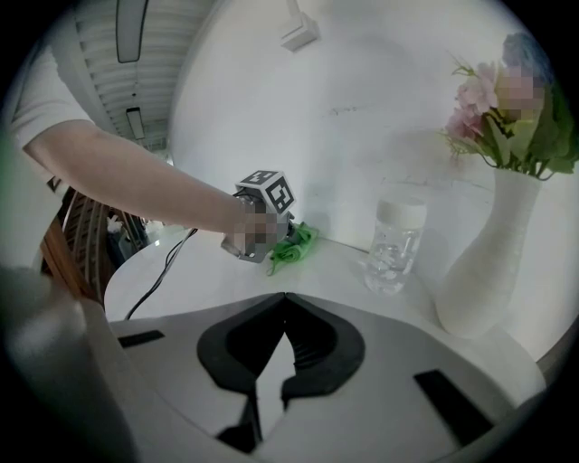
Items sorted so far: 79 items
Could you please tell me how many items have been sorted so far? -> So far, 79 items have been sorted.
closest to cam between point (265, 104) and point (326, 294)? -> point (326, 294)
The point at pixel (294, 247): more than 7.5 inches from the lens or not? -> yes
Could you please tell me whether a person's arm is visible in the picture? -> Yes, it is.
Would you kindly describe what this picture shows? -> A person's arm reaches over a white table with a device bearing black-and-white markers and something green at the hand, near a clear container with a white lid and a white vase of flowers, with black gripper jaws in the foreground.
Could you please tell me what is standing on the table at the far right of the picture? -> A white vase of flowers
